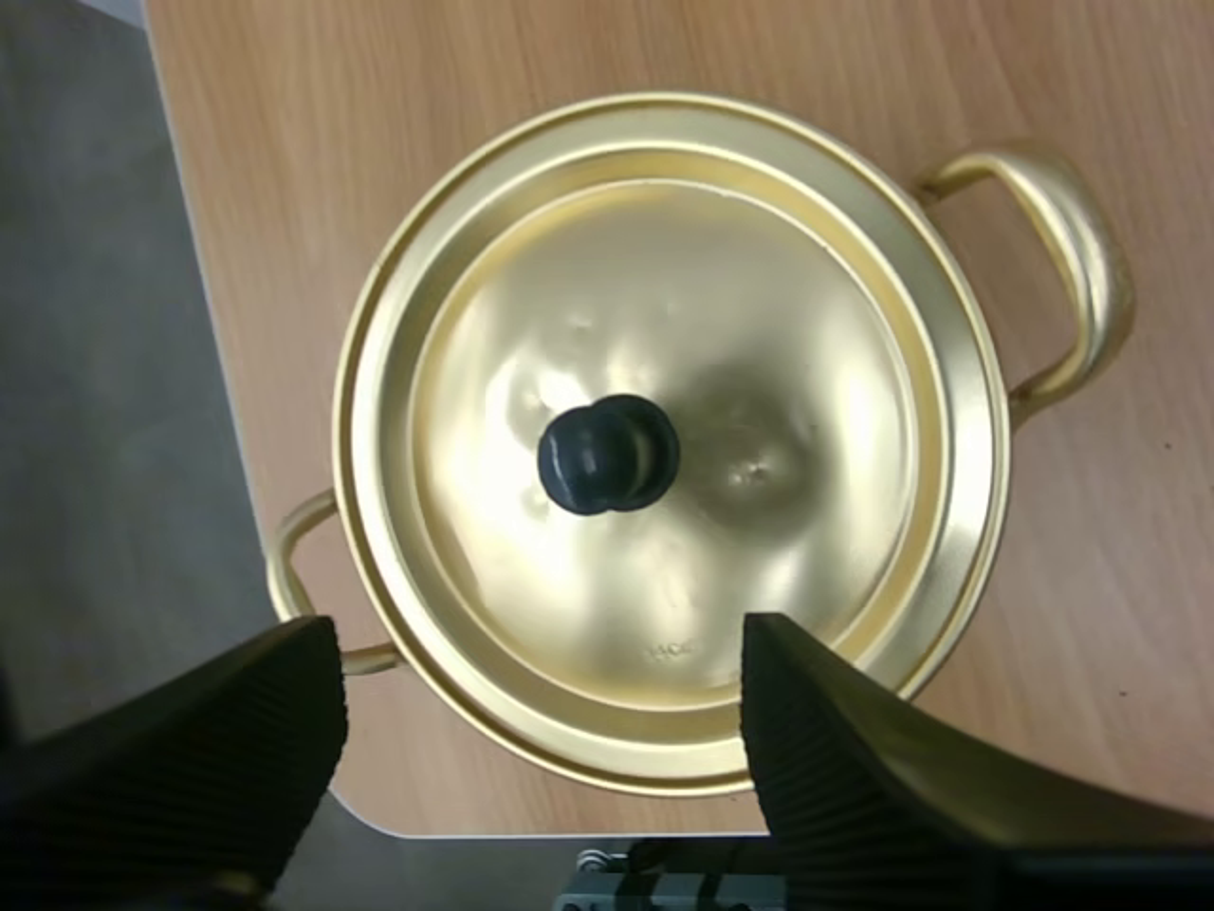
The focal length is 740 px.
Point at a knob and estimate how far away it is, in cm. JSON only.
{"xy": [607, 458], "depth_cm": 15.3}
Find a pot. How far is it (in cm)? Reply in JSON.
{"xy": [1080, 236], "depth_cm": 12.5}
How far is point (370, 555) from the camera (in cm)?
20.0
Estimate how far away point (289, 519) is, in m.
0.207
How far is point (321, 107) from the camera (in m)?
0.284
